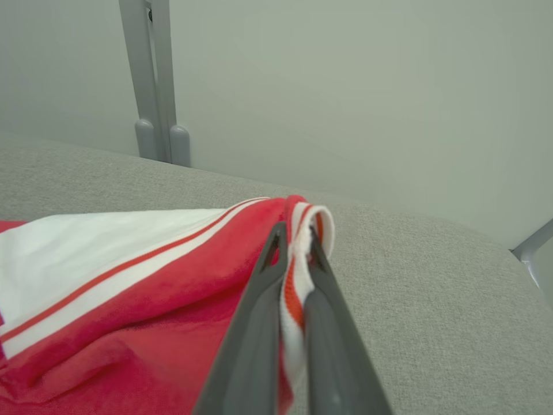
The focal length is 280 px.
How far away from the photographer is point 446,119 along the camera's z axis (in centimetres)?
51.7

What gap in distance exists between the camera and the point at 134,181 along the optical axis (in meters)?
0.291

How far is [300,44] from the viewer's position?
455mm

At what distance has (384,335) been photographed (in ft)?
0.737

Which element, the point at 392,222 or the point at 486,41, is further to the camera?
the point at 486,41

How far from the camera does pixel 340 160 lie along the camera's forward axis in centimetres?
60.0

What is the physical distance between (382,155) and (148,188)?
0.465 metres

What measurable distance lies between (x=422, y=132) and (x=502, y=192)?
266 millimetres

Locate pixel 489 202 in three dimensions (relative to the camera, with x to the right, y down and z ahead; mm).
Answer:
(494, -11, 645)

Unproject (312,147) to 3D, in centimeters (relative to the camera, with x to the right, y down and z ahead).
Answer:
(7.5, -12.4, 58.6)

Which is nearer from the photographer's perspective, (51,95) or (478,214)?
(51,95)

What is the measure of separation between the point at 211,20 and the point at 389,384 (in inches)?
20.51

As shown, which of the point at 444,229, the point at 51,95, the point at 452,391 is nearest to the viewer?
the point at 452,391

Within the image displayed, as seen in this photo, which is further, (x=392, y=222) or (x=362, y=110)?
(x=362, y=110)

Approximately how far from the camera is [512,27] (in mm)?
405

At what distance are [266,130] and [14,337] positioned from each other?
497 mm

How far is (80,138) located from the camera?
62.3 centimetres

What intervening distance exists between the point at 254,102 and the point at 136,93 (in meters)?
0.228

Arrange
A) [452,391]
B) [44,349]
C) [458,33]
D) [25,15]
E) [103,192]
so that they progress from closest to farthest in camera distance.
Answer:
[44,349] < [452,391] < [103,192] < [458,33] < [25,15]

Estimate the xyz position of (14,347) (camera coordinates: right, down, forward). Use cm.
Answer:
(-13.0, 6.9, 13.7)

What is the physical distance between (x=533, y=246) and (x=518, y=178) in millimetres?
257

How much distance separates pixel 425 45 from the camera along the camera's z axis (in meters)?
0.436

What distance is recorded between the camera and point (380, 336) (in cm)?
22.3
